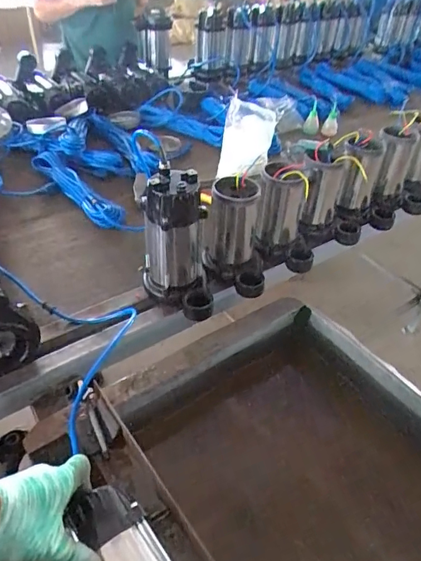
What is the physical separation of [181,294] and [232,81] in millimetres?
1329

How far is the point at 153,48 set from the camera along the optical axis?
5.445ft

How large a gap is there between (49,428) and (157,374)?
0.181 metres

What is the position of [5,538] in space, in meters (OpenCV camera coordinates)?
(-0.178, 0.224, 0.386)

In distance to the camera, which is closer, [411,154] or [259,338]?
[259,338]

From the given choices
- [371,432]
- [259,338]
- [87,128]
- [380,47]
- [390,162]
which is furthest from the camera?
[380,47]

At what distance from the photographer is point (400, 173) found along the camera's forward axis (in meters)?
1.144

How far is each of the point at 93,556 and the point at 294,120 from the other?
1.444 meters

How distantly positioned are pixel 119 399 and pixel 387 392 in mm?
455

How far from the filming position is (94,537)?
1.520 feet

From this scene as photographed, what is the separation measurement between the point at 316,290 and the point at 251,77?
1.025 m

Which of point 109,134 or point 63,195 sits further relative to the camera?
point 109,134

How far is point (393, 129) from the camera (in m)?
1.078

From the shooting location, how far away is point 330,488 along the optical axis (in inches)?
29.53

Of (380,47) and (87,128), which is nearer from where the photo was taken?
(87,128)

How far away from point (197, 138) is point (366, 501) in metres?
1.087

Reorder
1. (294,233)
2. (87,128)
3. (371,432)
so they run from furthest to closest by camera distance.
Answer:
(87,128)
(294,233)
(371,432)

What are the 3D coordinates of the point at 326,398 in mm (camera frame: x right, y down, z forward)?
(209, 214, 807)

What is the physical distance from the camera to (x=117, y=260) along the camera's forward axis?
3.116ft

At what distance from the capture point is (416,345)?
2020 millimetres

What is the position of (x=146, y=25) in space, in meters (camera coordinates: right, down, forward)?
(-0.240, -0.952, 1.661)

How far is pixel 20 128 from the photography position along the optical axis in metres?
1.278

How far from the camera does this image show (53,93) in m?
1.442
